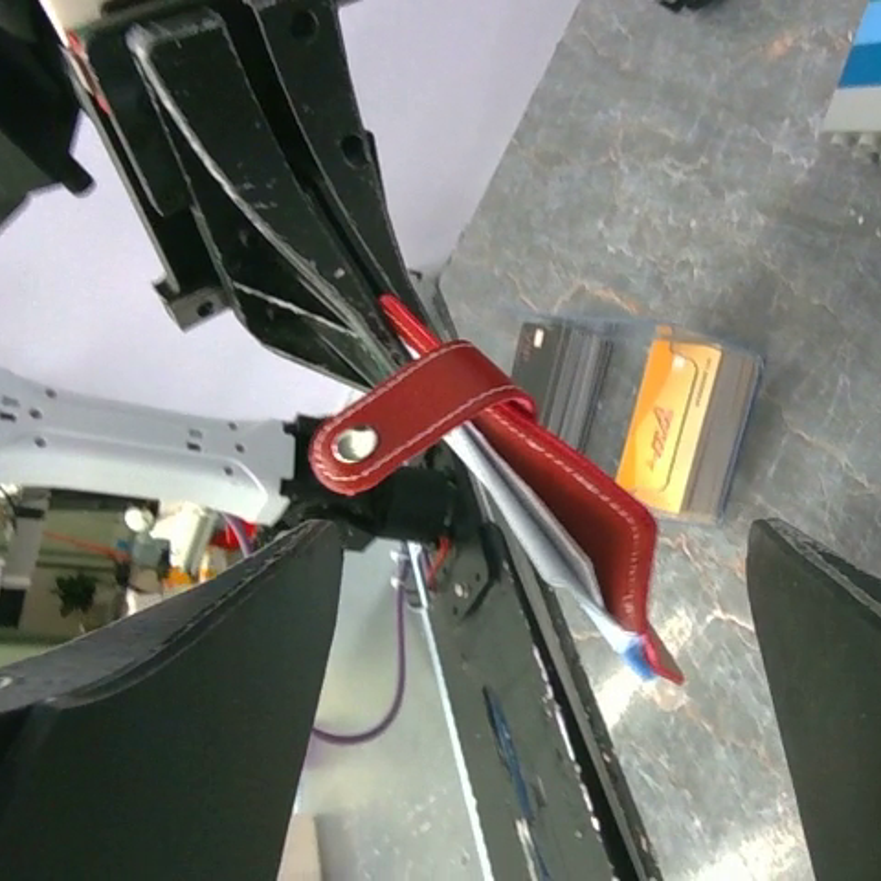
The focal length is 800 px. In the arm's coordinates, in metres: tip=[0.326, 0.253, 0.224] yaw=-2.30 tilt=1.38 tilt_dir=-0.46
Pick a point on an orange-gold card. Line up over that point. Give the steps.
Orange-gold card: at (654, 476)
Spot straight below the gripper: (649, 552)
Gap right in the picture ≈ -0.165 m
Gap up in the picture ≈ 0.091 m
Picture right, in the arm's axes = (cos(yaw), sin(yaw)) = (cos(-2.30), sin(-2.30)) = (-0.666, -0.746)
Picture up, in the arm's axes = (-sin(yaw), cos(yaw)) = (0.746, -0.666)
Move = gap right × picture right + gap up × picture up = -0.165 × (-0.666, -0.746) + 0.091 × (0.746, -0.666) = (0.178, 0.062) m
New position = tip + move = (0.326, 0.253) + (0.178, 0.062) = (0.504, 0.315) m
Length of the move = √(0.178² + 0.062²) = 0.188 m
Lined up before moving (within 0.02 m)? 0.188 ≥ 0.02, so no
